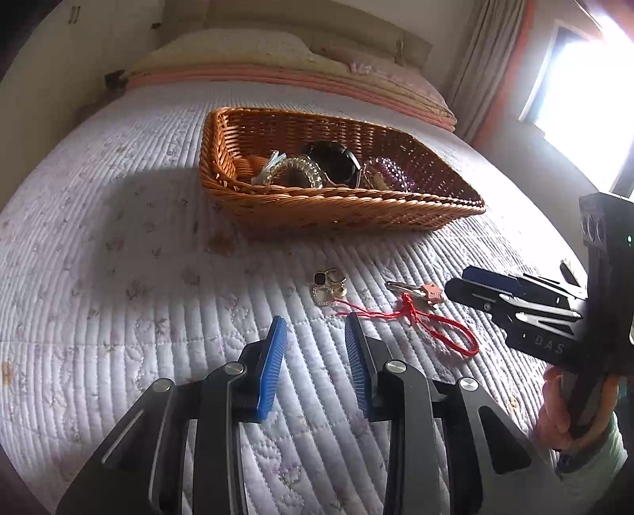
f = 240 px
Between the spot at (457, 242) and the spot at (258, 402), the one more in the foreground is the spot at (258, 402).
The distance from the camera to the spot at (146, 104) exceeds that to the spot at (336, 211) by 24.3 cm.
The estimated distance from the spot at (258, 402) to the spot at (222, 216) is 16.8 cm.
The distance between the lens and the spot at (339, 174) is 21.2 cm.
The spot at (222, 216) lies at roughly 19.6 cm from the camera.
